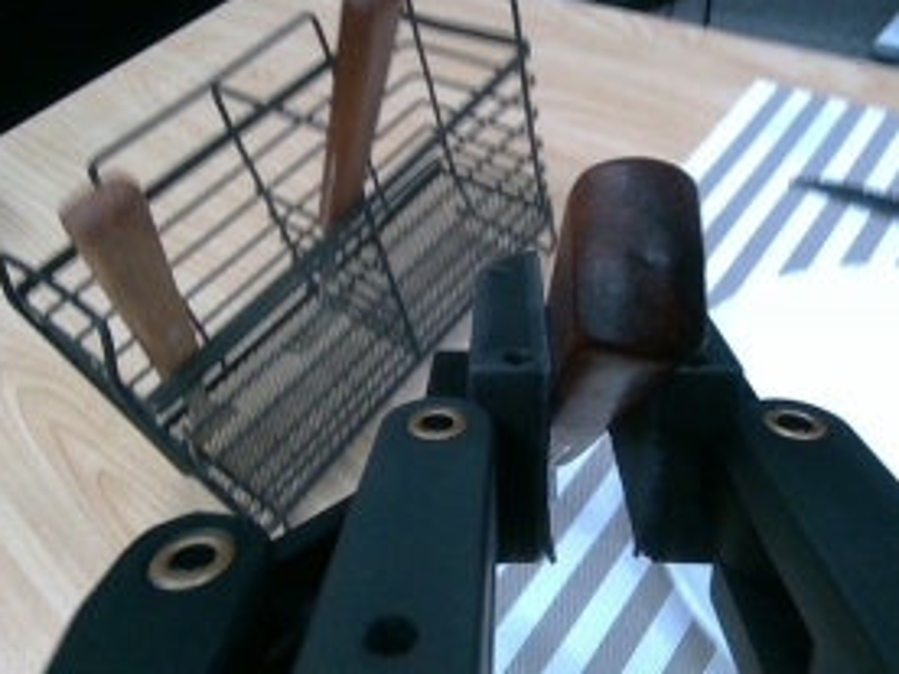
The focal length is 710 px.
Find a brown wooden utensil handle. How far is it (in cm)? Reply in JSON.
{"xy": [109, 223], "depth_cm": 14.7}
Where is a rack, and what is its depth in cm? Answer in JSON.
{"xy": [324, 307], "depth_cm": 38.6}
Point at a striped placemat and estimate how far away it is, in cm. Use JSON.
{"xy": [594, 617], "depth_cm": 26.1}
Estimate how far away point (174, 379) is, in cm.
21.0
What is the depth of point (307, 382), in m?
0.355
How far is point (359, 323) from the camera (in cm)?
37.7
